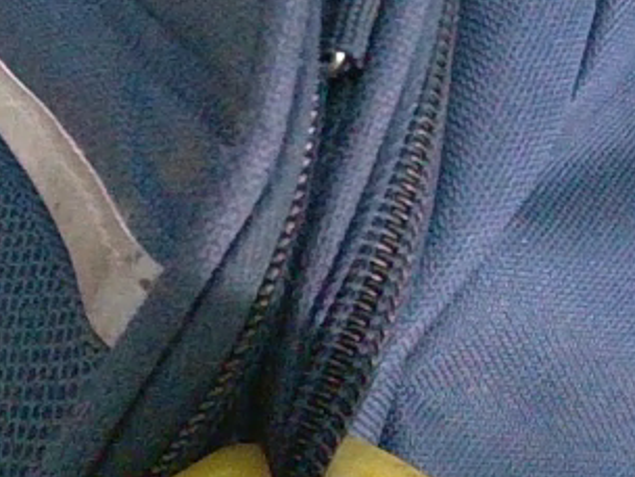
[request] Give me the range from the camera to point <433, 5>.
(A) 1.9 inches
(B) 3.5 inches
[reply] B
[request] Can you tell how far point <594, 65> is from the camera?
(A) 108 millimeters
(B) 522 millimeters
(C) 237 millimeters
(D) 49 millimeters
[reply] A
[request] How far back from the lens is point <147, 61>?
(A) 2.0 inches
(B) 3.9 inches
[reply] B
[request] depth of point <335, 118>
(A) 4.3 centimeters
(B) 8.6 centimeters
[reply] B
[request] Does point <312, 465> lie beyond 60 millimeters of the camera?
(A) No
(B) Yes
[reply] B
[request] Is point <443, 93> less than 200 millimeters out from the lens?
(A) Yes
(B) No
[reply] A
